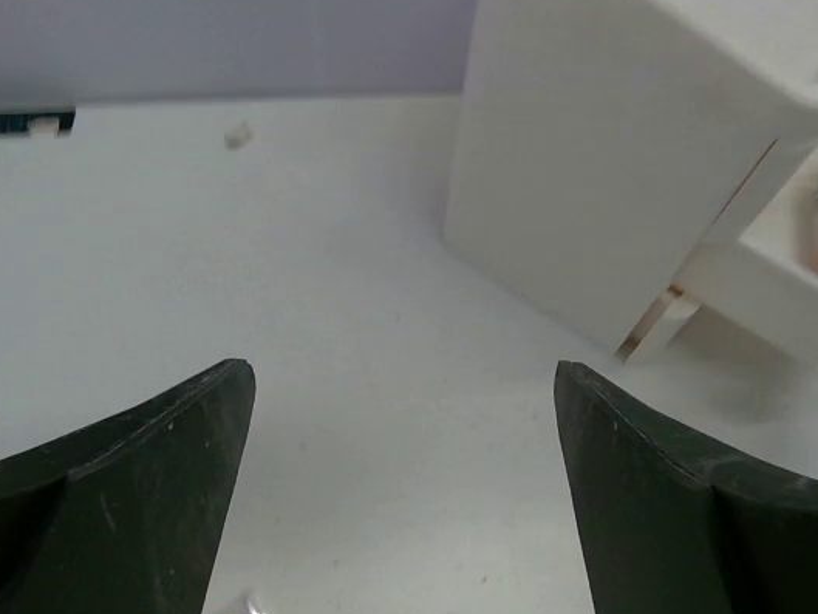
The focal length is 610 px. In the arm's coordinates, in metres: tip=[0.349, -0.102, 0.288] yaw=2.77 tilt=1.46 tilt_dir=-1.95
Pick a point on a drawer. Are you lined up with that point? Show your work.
Drawer: at (760, 280)
Spot straight below the gripper: (378, 569)
Offset right in the image ≈ 0.216 m
Offset up in the image ≈ 0.142 m
Image right, in the arm's axes = (cos(yaw), sin(yaw)) = (cos(2.77), sin(2.77)) = (-0.932, 0.363)
Image up, in the arm's axes = (-sin(yaw), cos(yaw)) = (-0.363, -0.932)
Move = offset right · image right + offset up · image up = 0.216 · (-0.932, 0.363) + 0.142 · (-0.363, -0.932) = (-0.253, -0.054) m
Goal = tip + move = (0.349, -0.102) + (-0.253, -0.054) = (0.096, -0.156) m
Length of the move = √((-0.253)² + (-0.054)²) = 0.259 m
Lined up (within 0.02 m)? 0.259 ≥ 0.02, so no
